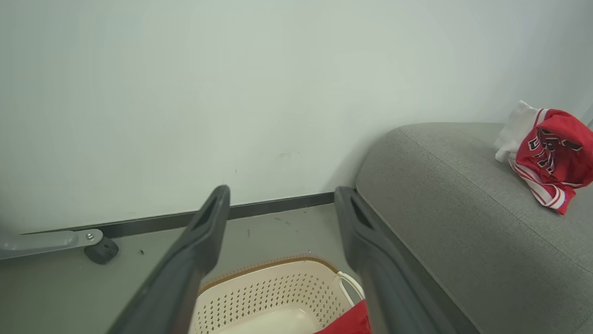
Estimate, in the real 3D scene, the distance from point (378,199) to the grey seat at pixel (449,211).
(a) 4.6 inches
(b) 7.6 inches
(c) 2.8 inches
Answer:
(b) 7.6 inches
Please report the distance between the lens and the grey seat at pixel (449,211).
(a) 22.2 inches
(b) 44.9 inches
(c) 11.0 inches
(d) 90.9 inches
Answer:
(a) 22.2 inches
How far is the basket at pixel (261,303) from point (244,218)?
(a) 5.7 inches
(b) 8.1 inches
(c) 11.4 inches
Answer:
(c) 11.4 inches
